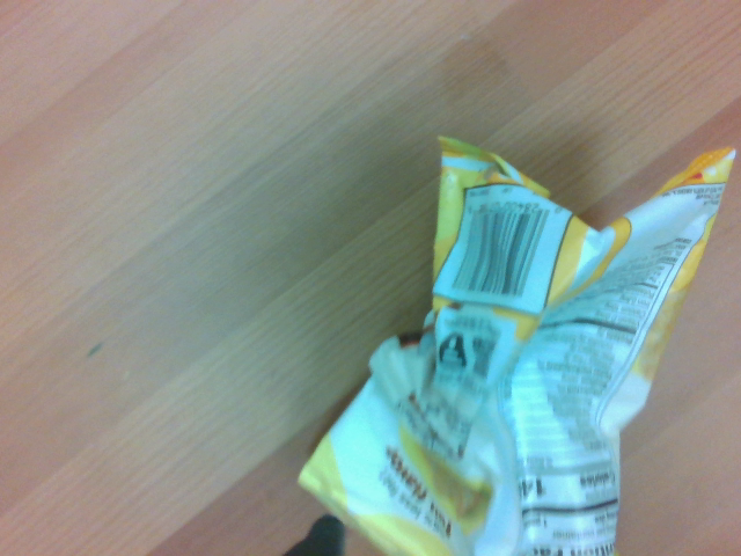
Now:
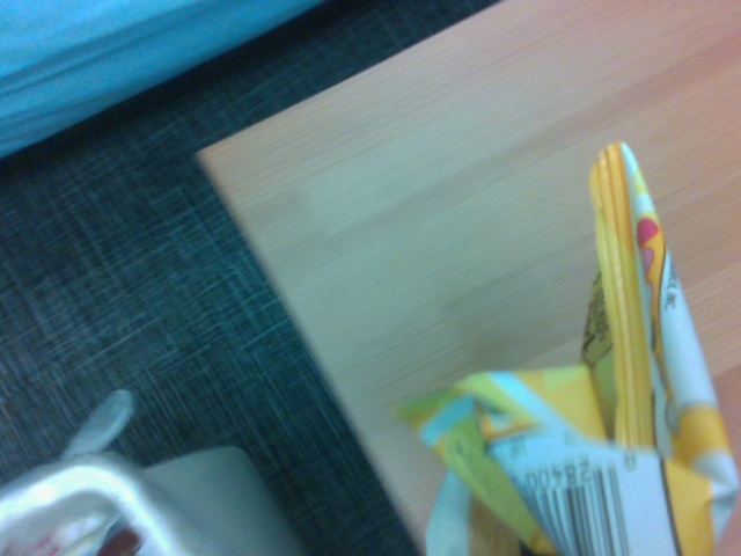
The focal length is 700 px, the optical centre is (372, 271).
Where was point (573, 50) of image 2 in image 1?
out of view
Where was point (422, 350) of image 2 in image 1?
out of view
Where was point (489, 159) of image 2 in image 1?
out of view
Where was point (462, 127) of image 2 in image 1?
out of view
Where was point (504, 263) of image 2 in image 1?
out of view
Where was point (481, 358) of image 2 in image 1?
out of view
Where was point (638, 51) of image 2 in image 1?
out of view
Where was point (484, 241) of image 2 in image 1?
out of view
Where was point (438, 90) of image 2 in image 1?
out of view
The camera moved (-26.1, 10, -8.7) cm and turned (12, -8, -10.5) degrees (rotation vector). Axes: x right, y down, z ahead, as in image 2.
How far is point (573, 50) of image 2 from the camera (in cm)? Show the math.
Same point in image 1: out of view, so can't triangulate
Depth by eye ≈ 32.0 cm
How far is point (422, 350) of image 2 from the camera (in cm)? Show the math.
Same point in image 1: out of view, so can't triangulate
Depth by eye ≈ 30.9 cm
